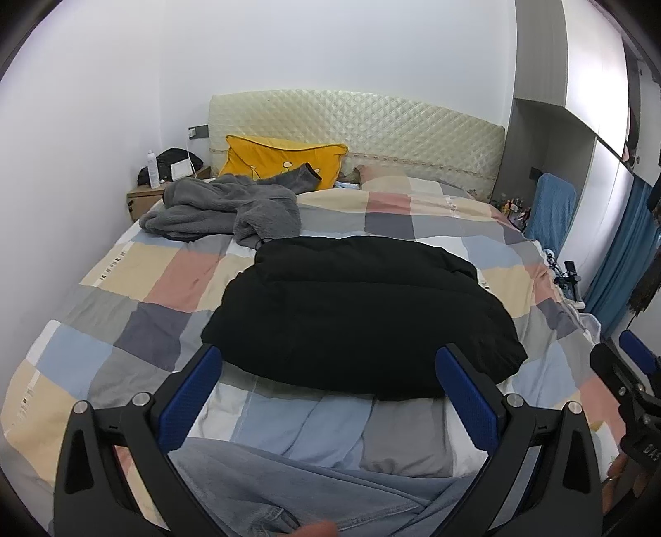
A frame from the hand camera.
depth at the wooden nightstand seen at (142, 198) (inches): 44.0
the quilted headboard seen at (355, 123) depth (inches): 46.2
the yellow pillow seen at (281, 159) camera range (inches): 46.0
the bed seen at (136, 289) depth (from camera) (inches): 21.7
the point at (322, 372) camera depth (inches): 13.5
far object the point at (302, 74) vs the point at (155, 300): point at (302, 74)
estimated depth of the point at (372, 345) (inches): 13.6
